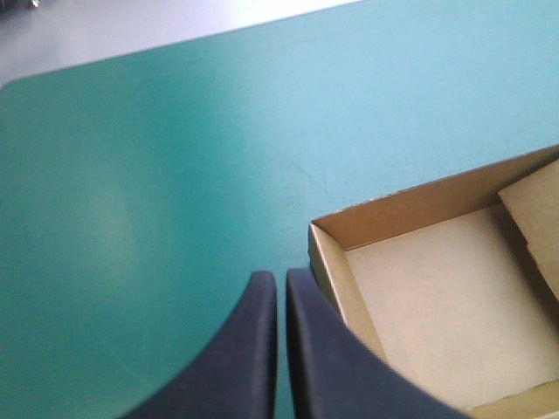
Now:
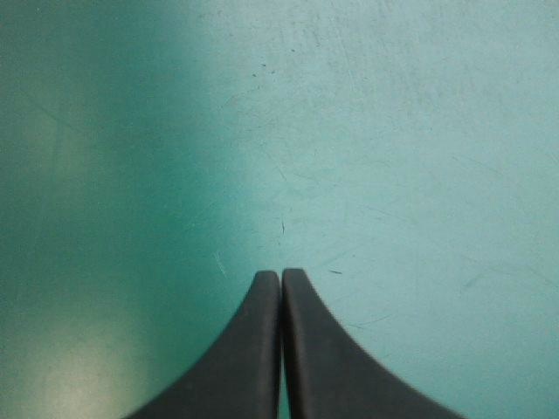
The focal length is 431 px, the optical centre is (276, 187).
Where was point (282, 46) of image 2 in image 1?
hidden
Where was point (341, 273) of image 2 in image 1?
out of view
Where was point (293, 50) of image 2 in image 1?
hidden
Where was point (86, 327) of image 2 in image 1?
out of view
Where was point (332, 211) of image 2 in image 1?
out of view
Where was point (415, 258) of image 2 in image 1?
out of view
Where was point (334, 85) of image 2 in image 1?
hidden
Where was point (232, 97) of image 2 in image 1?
hidden
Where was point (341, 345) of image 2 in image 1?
on the gripper
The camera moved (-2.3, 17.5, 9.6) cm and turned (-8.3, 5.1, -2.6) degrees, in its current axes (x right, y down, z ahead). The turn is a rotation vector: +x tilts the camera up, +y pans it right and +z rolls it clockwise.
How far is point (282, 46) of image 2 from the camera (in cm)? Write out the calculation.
Match in image 1: hidden, so can't triangulate
Depth by eye ≈ 37.4 cm
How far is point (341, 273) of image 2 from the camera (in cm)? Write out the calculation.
Match in image 1: out of view, so can't triangulate
Depth by eye ≈ 31.6 cm
